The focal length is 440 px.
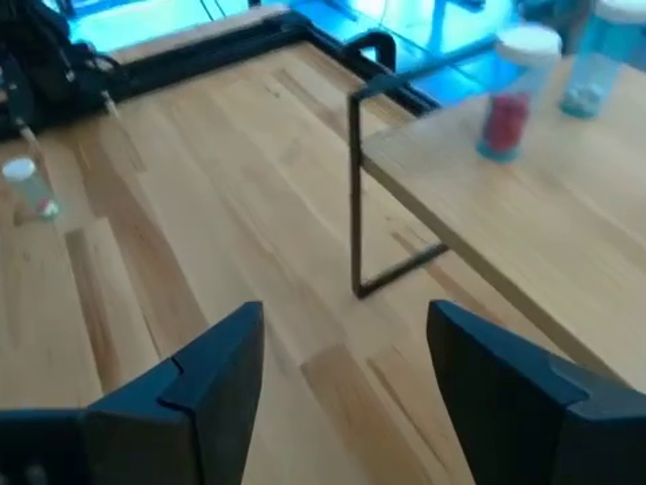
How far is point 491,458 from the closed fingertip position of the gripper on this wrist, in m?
0.04

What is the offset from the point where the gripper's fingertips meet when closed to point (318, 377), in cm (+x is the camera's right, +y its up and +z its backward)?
(-1.1, -7.8, -20.3)

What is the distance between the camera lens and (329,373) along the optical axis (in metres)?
0.31

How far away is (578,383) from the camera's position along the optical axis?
0.214 feet

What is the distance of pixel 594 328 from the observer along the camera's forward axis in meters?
0.17

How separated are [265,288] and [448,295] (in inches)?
5.92

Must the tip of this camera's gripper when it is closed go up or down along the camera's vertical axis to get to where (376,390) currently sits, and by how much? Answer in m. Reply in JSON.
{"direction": "down", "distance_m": 0.084}

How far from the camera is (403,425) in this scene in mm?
288

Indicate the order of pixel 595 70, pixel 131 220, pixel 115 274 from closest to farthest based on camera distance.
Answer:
1. pixel 595 70
2. pixel 115 274
3. pixel 131 220

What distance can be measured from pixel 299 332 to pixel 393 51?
17.83 inches

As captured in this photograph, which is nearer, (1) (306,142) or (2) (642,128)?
(2) (642,128)

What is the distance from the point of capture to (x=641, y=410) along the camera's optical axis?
0.188 feet

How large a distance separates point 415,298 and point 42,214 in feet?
1.26

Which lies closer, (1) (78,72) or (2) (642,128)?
(2) (642,128)

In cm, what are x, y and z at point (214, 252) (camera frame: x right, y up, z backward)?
(-10.0, -0.9, -39.8)

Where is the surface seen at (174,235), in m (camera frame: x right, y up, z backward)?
(-0.143, 0.007, -0.415)

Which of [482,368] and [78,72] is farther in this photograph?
[78,72]

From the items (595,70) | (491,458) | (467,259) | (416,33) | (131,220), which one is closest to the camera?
(491,458)

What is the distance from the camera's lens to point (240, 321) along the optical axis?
0.09 metres

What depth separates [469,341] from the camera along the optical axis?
84 millimetres

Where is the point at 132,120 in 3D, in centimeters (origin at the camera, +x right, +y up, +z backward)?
(-24.6, 15.7, -55.4)

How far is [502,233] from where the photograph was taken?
202mm

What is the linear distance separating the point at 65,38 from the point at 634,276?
643 mm

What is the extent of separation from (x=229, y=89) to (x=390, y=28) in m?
2.38

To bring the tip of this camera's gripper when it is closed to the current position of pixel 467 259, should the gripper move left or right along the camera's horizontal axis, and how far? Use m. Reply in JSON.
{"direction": "right", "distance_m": 0.059}

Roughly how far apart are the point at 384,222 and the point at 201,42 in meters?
0.45

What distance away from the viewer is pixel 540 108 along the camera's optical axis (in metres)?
0.27
